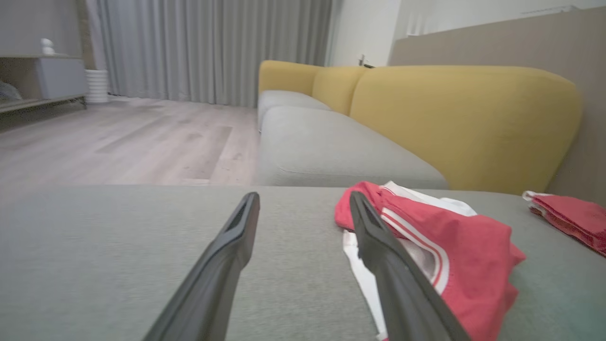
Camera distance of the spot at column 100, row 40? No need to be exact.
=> 2.8m.
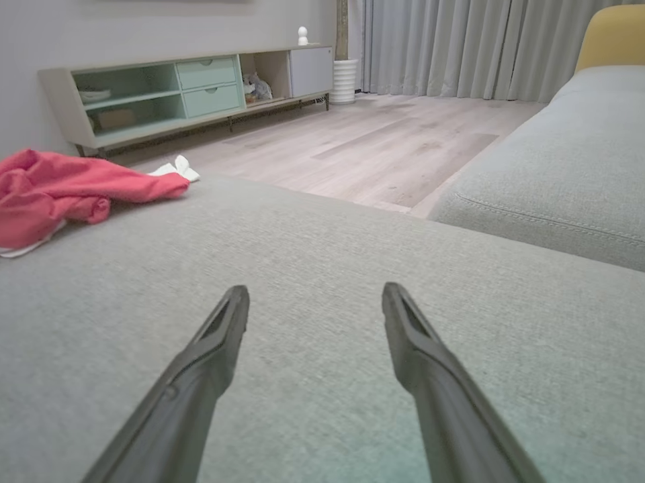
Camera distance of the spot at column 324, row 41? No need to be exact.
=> 3.2m.
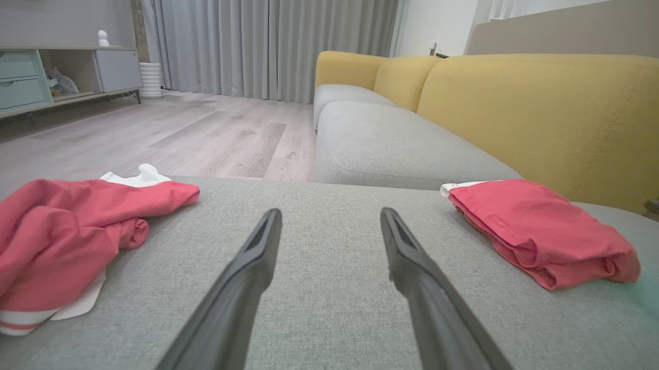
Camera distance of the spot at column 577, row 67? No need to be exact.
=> 0.6m.
